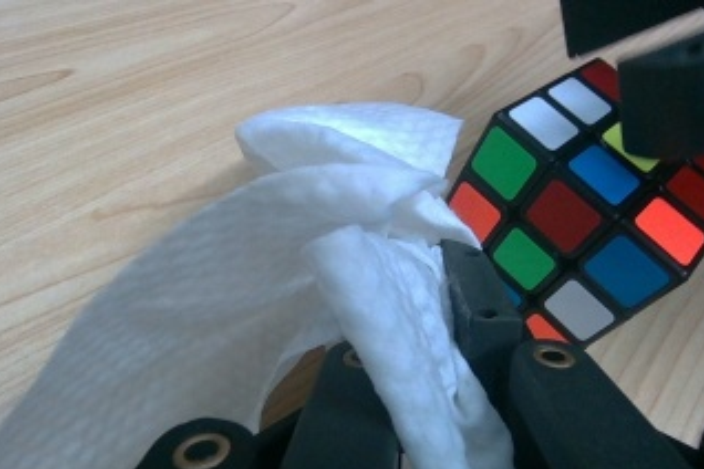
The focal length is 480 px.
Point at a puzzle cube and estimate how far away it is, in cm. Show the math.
Location: (592, 222)
Edges: (483, 133), (680, 284)
Apparent size = √((680 - 483)² + (284 - 133)²) = 248 px
Physical size ≈ 5.7 cm
Depth = focal length · physical size / apparent size = 480 · 5.7 / 248 = 11.0 cm
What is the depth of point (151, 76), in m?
0.168
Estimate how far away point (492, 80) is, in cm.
22.2
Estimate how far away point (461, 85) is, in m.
0.213
